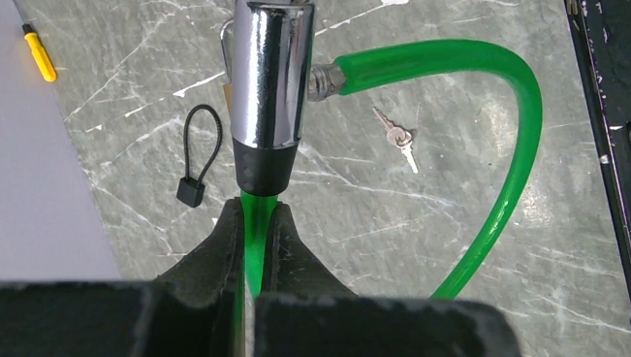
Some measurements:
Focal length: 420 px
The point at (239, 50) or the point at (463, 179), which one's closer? the point at (239, 50)
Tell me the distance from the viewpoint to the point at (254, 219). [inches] 4.8 inches
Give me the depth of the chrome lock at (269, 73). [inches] 4.2 inches
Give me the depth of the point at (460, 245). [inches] 16.7 inches
